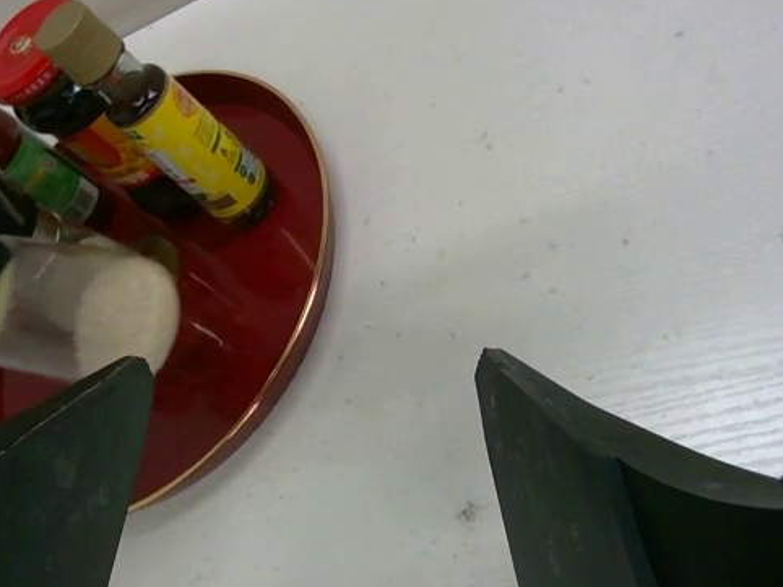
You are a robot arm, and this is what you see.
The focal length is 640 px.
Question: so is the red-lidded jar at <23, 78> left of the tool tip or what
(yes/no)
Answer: yes

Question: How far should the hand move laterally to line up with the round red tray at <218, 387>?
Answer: Around 57 mm left.

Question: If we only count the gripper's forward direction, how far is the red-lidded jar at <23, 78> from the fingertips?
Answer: That'd be 194 mm.

